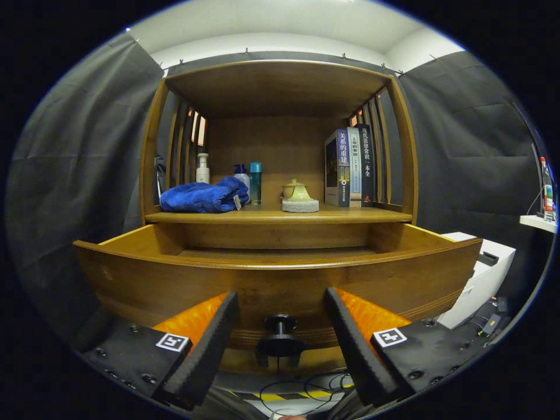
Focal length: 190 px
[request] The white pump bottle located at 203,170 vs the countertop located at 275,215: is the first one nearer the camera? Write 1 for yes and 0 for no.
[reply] 0
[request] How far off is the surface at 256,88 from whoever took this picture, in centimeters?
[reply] 44.2 cm
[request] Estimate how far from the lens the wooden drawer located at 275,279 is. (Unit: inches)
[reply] 5.5 in
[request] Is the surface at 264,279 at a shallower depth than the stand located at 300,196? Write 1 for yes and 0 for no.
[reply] 1
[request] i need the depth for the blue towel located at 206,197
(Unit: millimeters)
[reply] 365 mm
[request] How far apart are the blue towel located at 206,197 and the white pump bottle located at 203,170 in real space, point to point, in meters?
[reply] 0.268 m
